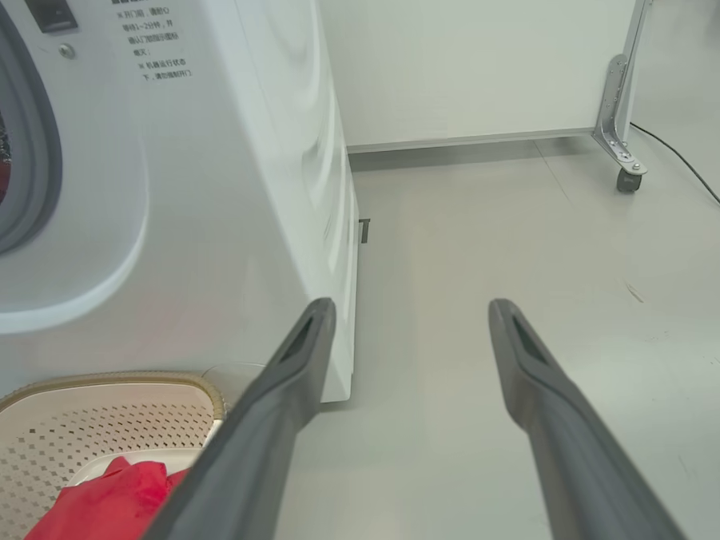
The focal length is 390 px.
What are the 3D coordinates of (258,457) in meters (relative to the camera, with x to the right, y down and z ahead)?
(-0.017, 0.031, 0.064)

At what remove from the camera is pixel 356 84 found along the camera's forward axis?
0.825 metres

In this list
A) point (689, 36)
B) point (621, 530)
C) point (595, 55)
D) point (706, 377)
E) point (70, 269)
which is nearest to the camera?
point (621, 530)

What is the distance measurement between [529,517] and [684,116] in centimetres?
116.7

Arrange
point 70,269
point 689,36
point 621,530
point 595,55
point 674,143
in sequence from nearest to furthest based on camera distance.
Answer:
point 621,530 → point 70,269 → point 595,55 → point 674,143 → point 689,36

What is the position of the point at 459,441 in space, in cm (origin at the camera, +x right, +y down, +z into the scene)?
(11.9, 20.6, 44.4)

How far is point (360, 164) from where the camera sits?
1.053m

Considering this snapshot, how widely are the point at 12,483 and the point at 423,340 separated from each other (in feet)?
1.663

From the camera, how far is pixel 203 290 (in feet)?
1.131

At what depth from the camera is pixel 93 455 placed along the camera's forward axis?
0.477 metres

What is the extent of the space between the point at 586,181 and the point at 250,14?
2.585 feet

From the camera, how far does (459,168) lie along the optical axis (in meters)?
0.960

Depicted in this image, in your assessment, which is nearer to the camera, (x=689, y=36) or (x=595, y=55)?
(x=595, y=55)

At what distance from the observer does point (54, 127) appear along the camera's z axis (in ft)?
0.908

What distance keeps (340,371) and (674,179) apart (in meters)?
0.832

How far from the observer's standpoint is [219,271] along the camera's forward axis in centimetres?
33.2

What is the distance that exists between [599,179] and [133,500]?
97.3 centimetres

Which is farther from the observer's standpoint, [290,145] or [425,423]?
[425,423]

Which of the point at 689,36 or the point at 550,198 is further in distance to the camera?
the point at 689,36

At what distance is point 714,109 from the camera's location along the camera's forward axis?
101.5 cm

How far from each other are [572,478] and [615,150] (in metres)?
0.943

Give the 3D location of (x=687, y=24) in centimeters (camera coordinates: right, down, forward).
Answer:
(153.8, -116.8, 173.8)

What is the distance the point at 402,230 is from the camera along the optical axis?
796 millimetres
